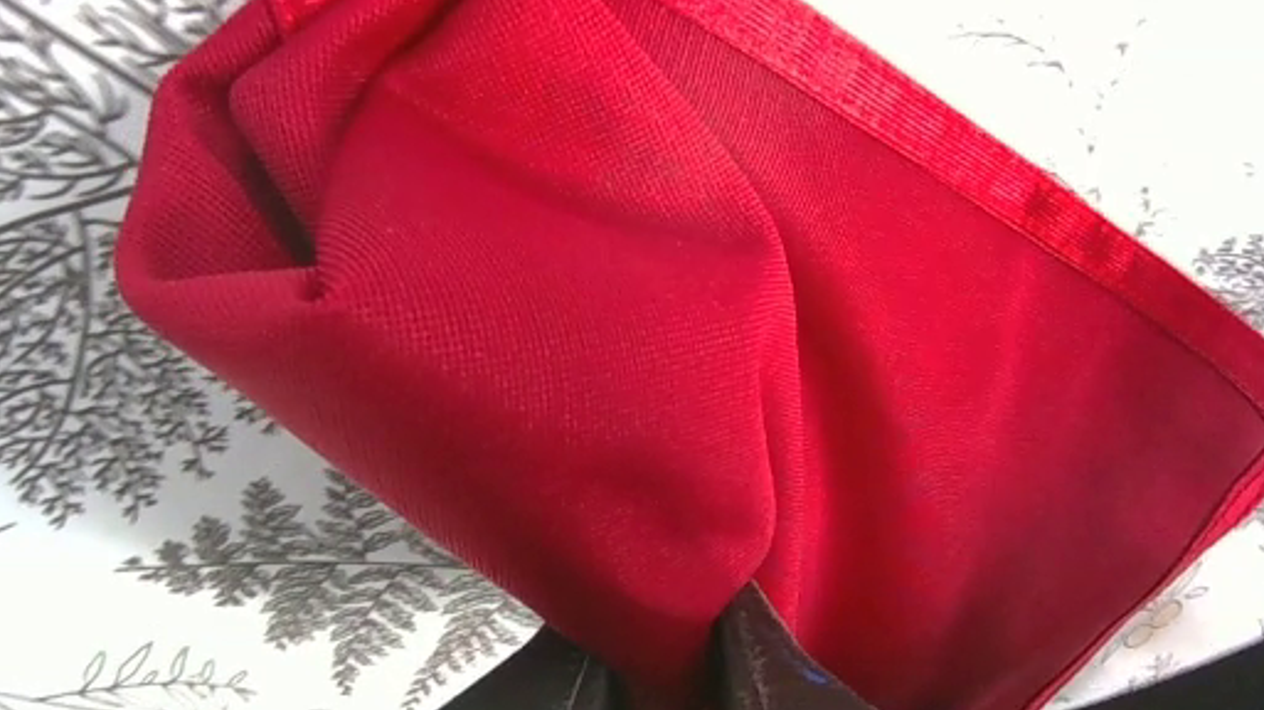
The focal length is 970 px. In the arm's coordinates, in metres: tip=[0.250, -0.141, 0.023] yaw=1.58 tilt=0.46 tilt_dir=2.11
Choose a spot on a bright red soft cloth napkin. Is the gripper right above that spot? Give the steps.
Bright red soft cloth napkin: at (664, 301)
Spot straight below the gripper: (650, 557)
Offset right in the picture ≈ -0.004 m
Offset up in the picture ≈ 0.054 m
Picture right, in the arm's axes = (cos(yaw), sin(yaw)) = (cos(1.58), sin(1.58)) = (-0.009, 1.000)
Picture up, in the arm's axes = (-sin(yaw), cos(yaw)) = (-1.000, -0.009)
Move = offset right * picture right + offset up * picture up = -0.004 * (-0.009, 1.000) + 0.054 * (-1.000, -0.009) = (-0.054, -0.004) m
Goal = tip + move = (0.250, -0.141) + (-0.054, -0.004) = (0.196, -0.145) m
Distance to move = sqrt((-0.054)^2 + (-0.004)^2) = 0.054 m
Lined up (within 0.02 m)? 0.054 >= 0.02, so no
